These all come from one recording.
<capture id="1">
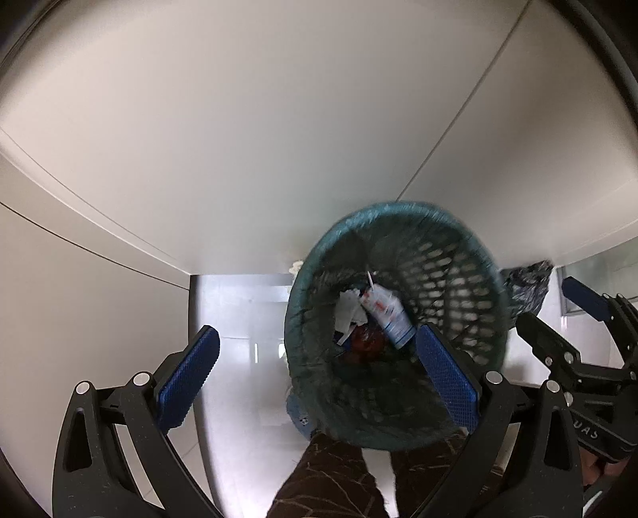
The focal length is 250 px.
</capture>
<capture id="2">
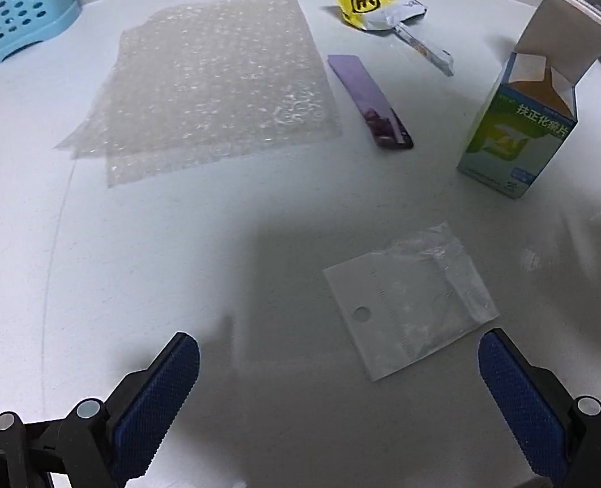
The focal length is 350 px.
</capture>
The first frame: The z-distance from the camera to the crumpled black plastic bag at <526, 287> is 656 millimeters.
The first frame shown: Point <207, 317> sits 711 millimeters from the camera.
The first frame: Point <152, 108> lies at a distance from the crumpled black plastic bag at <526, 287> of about 1058 millimeters.
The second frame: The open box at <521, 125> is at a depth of 152 millimeters.
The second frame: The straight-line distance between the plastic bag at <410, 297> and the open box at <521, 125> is 111 millimeters.
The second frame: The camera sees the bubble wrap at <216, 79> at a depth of 240 millimeters.
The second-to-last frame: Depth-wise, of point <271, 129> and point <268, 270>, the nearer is point <271, 129>.
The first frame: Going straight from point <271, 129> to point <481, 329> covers 348 millimeters.
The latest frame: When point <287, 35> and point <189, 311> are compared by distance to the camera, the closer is point <189, 311>.
